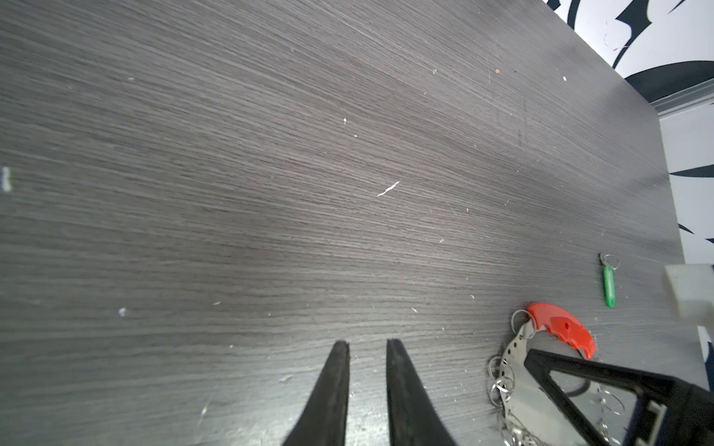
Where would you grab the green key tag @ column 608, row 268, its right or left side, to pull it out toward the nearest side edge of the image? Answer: right
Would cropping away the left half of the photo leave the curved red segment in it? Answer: yes
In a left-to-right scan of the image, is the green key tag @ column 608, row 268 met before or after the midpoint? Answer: after
